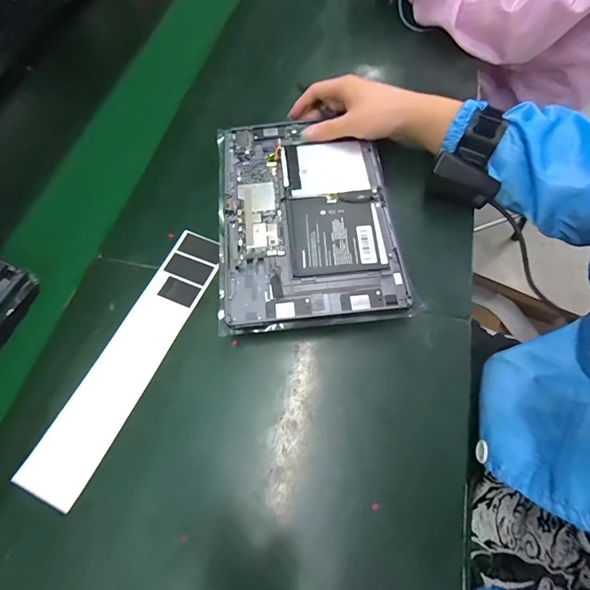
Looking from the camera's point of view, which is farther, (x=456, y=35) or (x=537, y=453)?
(x=456, y=35)

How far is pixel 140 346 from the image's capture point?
0.351 m

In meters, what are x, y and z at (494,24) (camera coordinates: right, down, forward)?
(0.263, -0.356, 0.487)

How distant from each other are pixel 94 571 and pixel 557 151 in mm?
533

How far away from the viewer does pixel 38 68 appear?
1086 millimetres

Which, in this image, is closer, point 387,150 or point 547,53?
point 387,150

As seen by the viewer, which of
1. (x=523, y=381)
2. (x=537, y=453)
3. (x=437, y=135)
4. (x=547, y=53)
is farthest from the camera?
(x=547, y=53)

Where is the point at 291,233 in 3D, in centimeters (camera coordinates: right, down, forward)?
(-0.4, -6.2, 37.0)

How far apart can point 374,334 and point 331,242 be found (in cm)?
9.9

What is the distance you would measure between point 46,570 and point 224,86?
55.0 centimetres

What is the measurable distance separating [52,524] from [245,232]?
0.960 feet

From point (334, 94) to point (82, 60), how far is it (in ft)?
3.814

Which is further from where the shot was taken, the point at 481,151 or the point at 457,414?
the point at 481,151

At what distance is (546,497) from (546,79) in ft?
2.328

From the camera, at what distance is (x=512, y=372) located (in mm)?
361

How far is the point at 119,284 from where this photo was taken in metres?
0.386

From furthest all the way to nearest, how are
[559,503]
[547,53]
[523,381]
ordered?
1. [547,53]
2. [523,381]
3. [559,503]

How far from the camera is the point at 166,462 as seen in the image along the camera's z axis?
1.062ft

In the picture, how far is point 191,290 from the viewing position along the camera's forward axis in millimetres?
377

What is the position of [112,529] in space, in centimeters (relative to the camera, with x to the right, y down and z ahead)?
(-14.4, 18.5, 29.2)

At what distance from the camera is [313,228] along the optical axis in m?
0.371

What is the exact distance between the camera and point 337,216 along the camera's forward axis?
37.7 centimetres

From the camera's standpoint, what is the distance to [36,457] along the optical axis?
0.311 m
